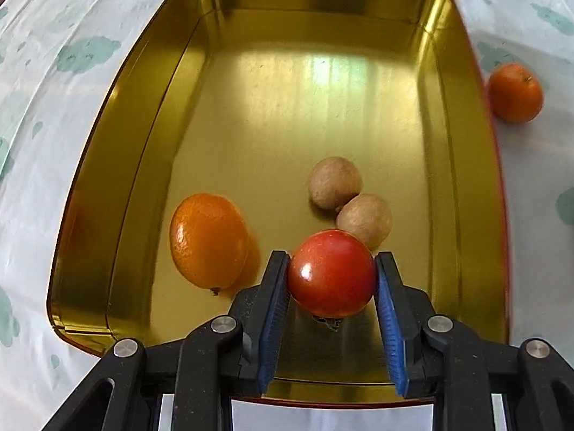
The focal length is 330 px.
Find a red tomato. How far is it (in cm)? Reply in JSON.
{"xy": [333, 273], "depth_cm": 10.2}
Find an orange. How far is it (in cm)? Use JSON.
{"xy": [210, 239], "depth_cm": 12.3}
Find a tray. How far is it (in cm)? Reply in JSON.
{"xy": [267, 67], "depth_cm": 20.0}
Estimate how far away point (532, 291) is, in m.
0.15
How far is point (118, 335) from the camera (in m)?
0.12
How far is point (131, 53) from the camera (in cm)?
13.8
